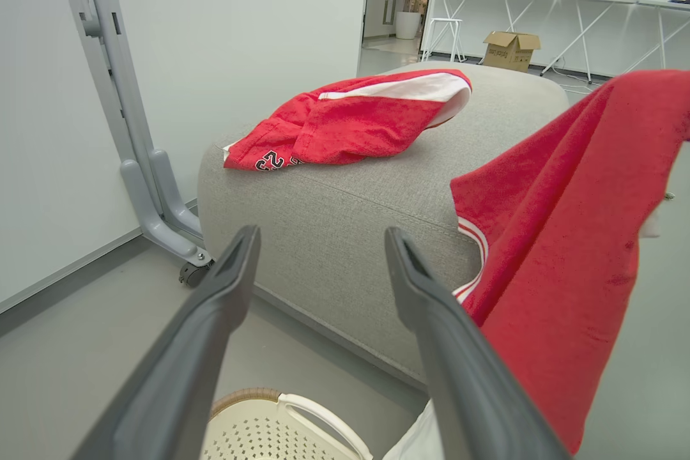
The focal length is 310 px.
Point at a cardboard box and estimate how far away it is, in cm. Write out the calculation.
Location: (510, 50)
Edges: (486, 47), (532, 54)
Size in the image = sqrt((532 - 486)^2 + (54 - 47)^2) = 47 px
True size ≈ 36.2 cm
Distance = focal length * true size / size in the image = 310 * 36.2 / 47 = 238.8 cm
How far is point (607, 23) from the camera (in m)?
2.329
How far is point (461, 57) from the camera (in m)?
3.129
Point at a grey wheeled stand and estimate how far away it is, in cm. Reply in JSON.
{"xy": [159, 191], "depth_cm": 70.5}
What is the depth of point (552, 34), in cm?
262.1
